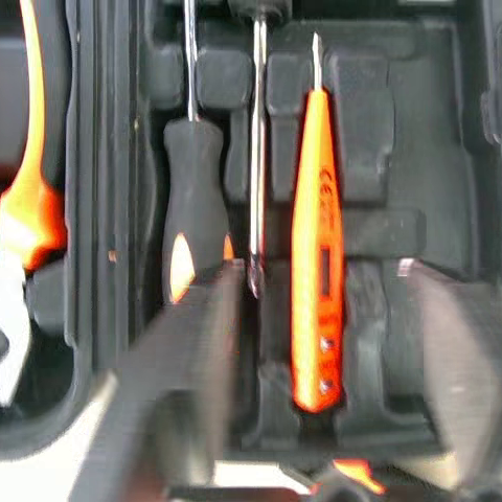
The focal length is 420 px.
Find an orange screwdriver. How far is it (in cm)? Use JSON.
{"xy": [316, 224], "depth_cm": 13.4}
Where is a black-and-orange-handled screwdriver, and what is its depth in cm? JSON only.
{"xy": [198, 245], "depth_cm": 13.3}
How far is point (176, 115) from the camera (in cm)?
13.8
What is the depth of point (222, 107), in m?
0.136
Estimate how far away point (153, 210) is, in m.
0.135
